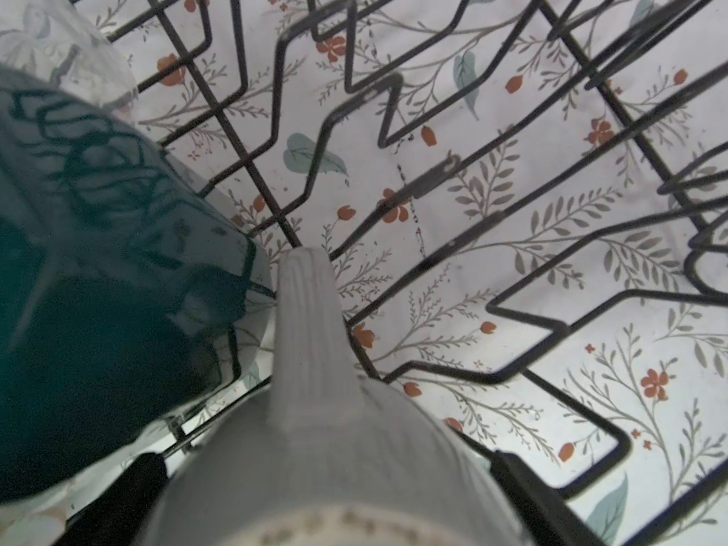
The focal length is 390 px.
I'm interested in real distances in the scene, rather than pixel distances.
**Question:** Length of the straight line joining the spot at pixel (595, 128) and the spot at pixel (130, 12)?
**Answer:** Approximately 23.9 centimetres

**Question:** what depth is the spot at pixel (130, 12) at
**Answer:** Approximately 18.3 centimetres

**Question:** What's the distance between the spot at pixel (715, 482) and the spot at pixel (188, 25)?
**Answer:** Approximately 32.0 centimetres

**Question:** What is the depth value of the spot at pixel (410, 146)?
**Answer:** Approximately 19.1 centimetres

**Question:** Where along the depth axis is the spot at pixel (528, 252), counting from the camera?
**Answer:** Approximately 19.4 centimetres

